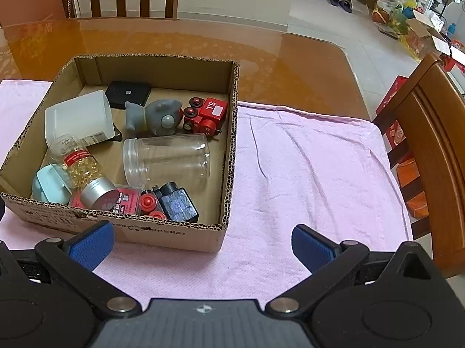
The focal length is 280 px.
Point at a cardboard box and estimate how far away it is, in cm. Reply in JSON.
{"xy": [232, 136], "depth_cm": 28.7}
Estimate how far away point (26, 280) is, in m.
0.058
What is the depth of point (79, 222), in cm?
25.3
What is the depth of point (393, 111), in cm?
47.2
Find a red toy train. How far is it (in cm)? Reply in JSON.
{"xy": [208, 116], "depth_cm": 34.5}
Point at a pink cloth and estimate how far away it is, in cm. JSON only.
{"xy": [306, 166], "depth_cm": 36.0}
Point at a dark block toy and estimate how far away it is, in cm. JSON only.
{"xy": [176, 199], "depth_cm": 27.9}
